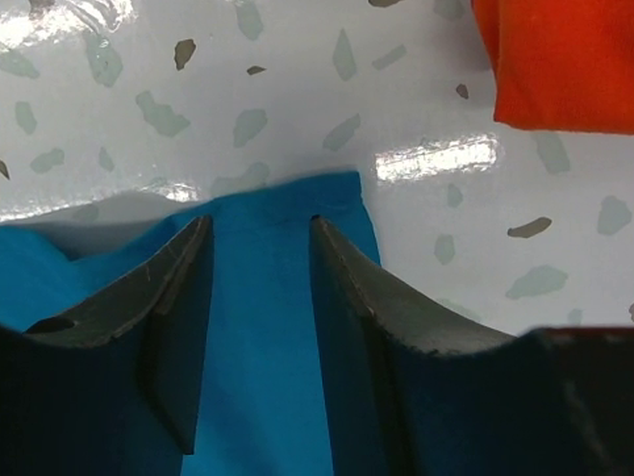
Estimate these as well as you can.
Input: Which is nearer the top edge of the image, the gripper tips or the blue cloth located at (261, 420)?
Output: the gripper tips
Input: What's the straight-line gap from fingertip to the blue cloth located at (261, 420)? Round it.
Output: 4 inches
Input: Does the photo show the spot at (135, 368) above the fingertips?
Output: no
